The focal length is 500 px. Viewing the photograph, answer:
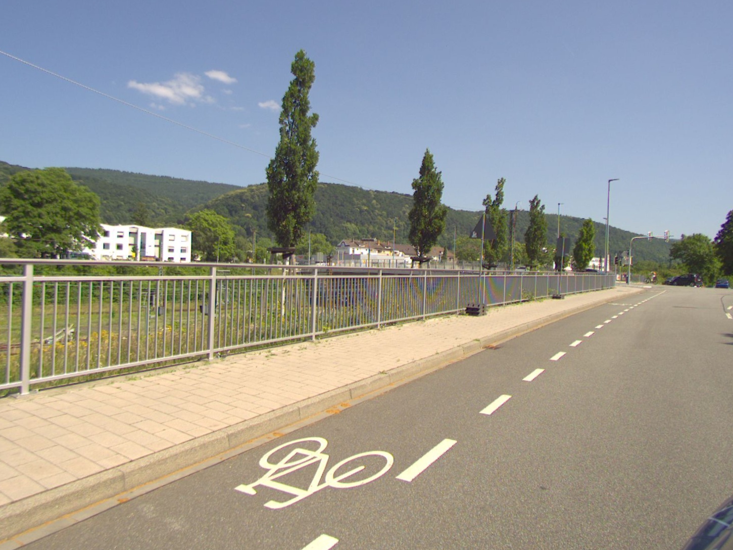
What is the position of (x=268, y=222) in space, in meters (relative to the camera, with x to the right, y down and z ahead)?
(-2.18, -1.13, 10.95)

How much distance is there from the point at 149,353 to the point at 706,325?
1481 centimetres

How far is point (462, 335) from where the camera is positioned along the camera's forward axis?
10.5 metres

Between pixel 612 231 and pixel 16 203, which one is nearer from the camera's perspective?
pixel 612 231

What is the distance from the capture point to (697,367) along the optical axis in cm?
825

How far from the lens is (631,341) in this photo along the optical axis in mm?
11298

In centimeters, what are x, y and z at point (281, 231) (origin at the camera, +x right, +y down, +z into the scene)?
(-187, -92, 1080)

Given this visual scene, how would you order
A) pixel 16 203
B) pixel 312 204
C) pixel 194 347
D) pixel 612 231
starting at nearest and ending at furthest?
pixel 194 347
pixel 312 204
pixel 612 231
pixel 16 203

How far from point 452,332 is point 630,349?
329 cm

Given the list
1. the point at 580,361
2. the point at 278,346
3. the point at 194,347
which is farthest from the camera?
the point at 580,361

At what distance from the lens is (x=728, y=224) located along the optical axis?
275 ft

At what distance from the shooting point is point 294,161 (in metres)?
10.7

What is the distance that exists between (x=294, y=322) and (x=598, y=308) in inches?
600

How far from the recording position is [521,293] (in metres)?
21.4

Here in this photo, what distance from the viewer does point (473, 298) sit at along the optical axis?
1641 cm

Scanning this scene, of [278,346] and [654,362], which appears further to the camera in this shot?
[654,362]

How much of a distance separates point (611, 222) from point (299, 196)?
4122 cm

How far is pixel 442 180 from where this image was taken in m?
17.1

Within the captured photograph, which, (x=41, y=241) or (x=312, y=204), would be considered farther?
(x=41, y=241)

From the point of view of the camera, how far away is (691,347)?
10559 millimetres

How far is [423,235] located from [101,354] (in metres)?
12.0

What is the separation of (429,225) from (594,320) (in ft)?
19.1

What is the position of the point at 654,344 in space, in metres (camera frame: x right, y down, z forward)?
(5.97, 1.38, 11.06)
